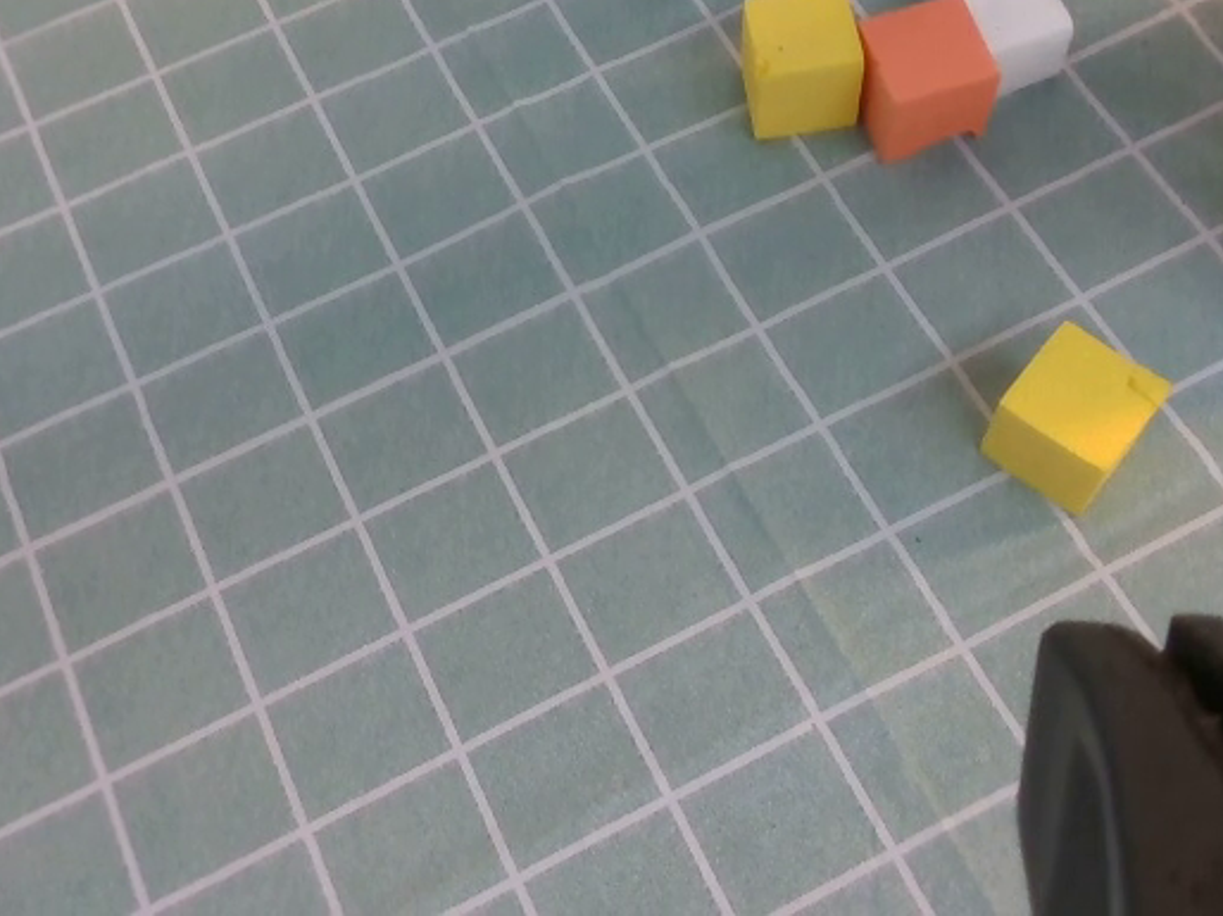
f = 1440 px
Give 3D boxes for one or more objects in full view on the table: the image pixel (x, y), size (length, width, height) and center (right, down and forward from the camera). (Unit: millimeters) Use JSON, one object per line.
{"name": "yellow cube", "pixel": [1079, 408], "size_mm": [39, 36, 36], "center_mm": [135, -9, 434]}

